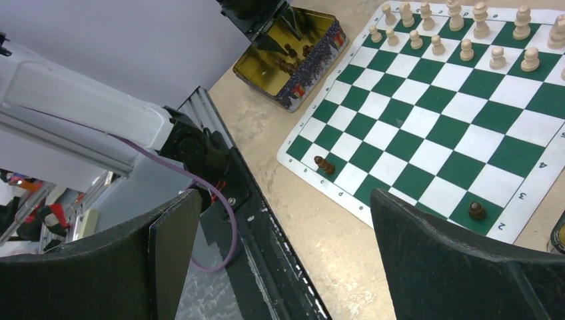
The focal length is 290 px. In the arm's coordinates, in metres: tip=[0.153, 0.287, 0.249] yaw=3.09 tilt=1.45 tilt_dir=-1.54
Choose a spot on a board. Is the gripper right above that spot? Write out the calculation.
Board: pixel (434, 128)
Going straight down, the gripper lands at: (406, 267)
Offset right in the image ≈ 0.068 m
Offset up in the image ≈ 0.161 m
Image right, in the arm's axes = (cos(yaw), sin(yaw)) = (cos(3.09), sin(3.09)) = (-0.999, 0.052)
Image up, in the arm's axes = (-sin(yaw), cos(yaw)) = (-0.052, -0.999)
Move = offset right * image right + offset up * image up = 0.068 * (-0.999, 0.052) + 0.161 * (-0.052, -0.999) = (-0.076, -0.157) m
Target = tip + move = (0.153, 0.287) + (-0.076, -0.157) = (0.077, 0.130) m
Length of the move = sqrt((-0.076)^2 + (-0.157)^2) = 0.174 m
Lined up (within 0.02 m)? 0.174 >= 0.02, so no
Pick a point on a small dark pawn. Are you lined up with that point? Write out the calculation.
Small dark pawn: pixel (477, 213)
Going straight down, the gripper lands at: (406, 267)
Offset right in the image ≈ 0.082 m
Offset up in the image ≈ 0.041 m
Image right, in the arm's axes = (cos(yaw), sin(yaw)) = (cos(3.09), sin(3.09)) = (-0.999, 0.052)
Image up, in the arm's axes = (-sin(yaw), cos(yaw)) = (-0.052, -0.999)
Move = offset right * image right + offset up * image up = 0.082 * (-0.999, 0.052) + 0.041 * (-0.052, -0.999) = (-0.084, -0.037) m
Target = tip + move = (0.153, 0.287) + (-0.084, -0.037) = (0.069, 0.250) m
Length of the move = sqrt((-0.084)^2 + (-0.037)^2) = 0.092 m
Lined up (within 0.02 m)? 0.092 >= 0.02, so no
